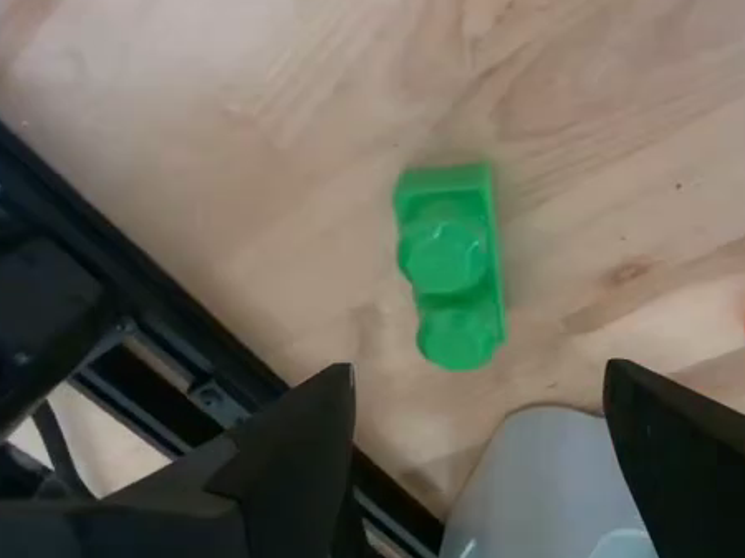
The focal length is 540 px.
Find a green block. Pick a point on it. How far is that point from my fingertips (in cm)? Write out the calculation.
Where the fingertips would meet: at (479, 385), depth ≈ 11.0 cm
Green block: at (451, 265), depth ≈ 15.9 cm
Ahead = object depth - fingertip depth = 15.9 - 11.0 = 4.9 cm
Right of the fingertips ≈ -0.4 cm
Down from the fingertips ≈ -2.7 cm
Distance = √(ahead² + right² + down²) = √(4.9² + (-0.4)² + (-2.7)²) = 5.6 cm
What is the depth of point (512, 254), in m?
0.198
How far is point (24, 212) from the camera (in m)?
0.180
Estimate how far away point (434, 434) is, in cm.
26.2
